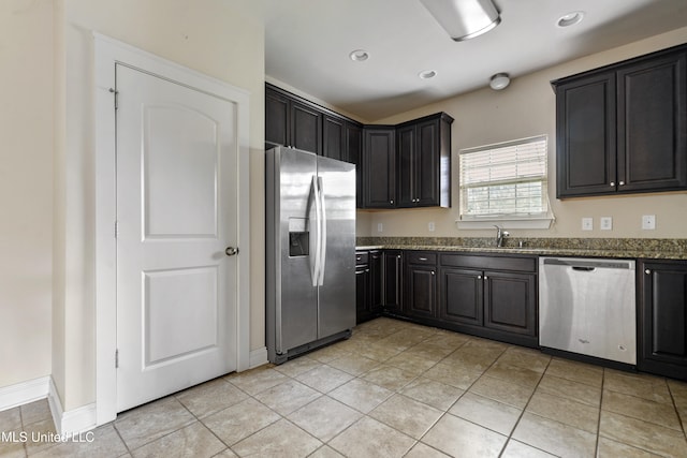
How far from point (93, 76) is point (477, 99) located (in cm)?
383

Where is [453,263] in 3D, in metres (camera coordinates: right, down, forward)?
(1.22, 0.38, 3.49)

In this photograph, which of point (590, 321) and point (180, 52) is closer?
point (180, 52)

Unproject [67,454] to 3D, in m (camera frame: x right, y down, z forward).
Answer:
(-1.37, 1.12, 1.56)

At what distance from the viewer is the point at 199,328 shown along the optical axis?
227 cm

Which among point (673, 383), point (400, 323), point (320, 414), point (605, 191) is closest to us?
point (320, 414)

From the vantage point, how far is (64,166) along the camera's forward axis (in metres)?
1.77

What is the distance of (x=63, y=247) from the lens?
179cm

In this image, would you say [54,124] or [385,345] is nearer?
[54,124]

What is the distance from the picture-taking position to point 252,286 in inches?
103

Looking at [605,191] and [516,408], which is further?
[605,191]

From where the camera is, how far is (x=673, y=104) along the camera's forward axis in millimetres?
2490

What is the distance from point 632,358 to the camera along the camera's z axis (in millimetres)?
2471

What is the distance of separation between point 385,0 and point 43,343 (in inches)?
137

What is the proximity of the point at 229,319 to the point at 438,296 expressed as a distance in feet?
7.53

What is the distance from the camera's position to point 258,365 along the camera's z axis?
261 centimetres

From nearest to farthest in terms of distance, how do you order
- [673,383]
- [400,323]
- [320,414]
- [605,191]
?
1. [320,414]
2. [673,383]
3. [605,191]
4. [400,323]

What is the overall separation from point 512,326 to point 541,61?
273cm

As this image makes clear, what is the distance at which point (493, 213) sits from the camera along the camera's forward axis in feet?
12.4

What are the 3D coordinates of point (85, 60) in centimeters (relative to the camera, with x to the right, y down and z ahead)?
(-146, -96, 179)

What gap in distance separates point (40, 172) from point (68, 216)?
29.3 inches

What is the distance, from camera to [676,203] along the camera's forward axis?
8.88 feet

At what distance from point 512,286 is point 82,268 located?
3.43 meters
